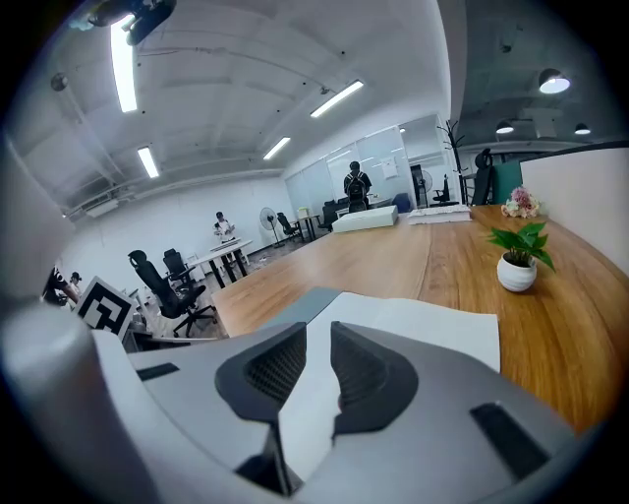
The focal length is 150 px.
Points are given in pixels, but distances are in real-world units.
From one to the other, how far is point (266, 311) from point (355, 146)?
13.470 feet

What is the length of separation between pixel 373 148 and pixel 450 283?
3832 mm

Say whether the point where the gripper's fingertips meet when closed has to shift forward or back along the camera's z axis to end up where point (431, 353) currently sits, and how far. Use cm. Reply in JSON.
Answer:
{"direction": "back", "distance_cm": 5.5}

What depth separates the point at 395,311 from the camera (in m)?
0.170

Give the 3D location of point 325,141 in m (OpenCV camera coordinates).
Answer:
(0.191, -2.988, 3.595)

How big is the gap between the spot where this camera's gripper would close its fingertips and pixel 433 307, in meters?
0.156

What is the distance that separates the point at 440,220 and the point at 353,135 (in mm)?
3794

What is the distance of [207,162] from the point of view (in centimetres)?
344.1

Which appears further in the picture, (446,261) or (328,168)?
(328,168)

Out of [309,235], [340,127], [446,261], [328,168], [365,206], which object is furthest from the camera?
[309,235]

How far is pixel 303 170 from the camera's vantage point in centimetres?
447.4

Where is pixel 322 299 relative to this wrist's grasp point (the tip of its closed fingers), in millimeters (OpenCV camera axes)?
(14, 36, 148)

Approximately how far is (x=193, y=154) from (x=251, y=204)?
2320 millimetres

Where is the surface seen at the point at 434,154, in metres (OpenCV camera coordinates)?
(2.702, -2.220, 2.593)

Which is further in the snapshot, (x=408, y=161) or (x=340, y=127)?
(x=340, y=127)

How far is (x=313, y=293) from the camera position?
284mm

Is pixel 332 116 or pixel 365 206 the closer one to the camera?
pixel 365 206

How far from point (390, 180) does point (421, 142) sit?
1235 mm

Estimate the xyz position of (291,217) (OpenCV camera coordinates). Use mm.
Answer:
(-1027, -1210, 5454)

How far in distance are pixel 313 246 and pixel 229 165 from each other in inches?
197.29

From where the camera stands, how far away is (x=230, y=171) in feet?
12.946

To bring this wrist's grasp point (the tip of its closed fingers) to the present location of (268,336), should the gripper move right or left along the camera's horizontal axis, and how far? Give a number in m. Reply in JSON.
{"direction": "left", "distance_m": 0.023}

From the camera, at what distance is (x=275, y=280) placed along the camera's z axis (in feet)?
1.324

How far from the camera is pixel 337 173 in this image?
3.800m

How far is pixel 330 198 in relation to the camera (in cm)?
417.0

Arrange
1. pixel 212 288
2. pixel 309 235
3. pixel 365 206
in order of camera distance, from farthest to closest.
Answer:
pixel 309 235, pixel 212 288, pixel 365 206

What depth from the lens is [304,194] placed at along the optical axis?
4.798 m
